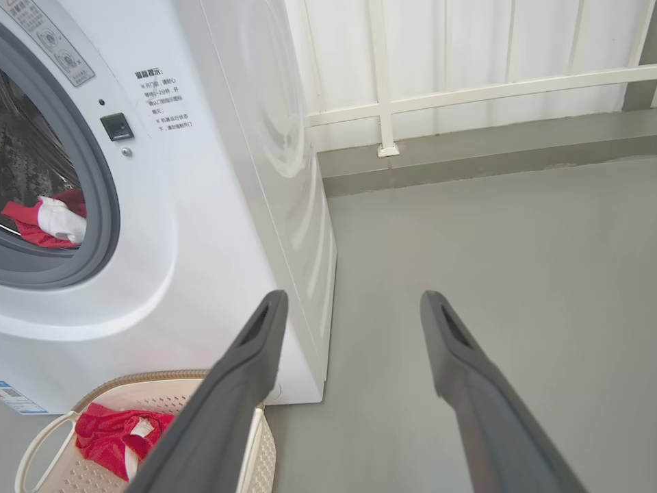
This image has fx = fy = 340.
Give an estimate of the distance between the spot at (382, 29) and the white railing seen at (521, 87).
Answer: They're about 0.517m apart.
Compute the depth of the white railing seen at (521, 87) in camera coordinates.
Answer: Its depth is about 1.161m.
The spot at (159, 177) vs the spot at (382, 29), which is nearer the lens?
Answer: That's the spot at (159, 177).
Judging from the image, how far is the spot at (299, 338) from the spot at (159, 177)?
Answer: Estimated: 0.260m.
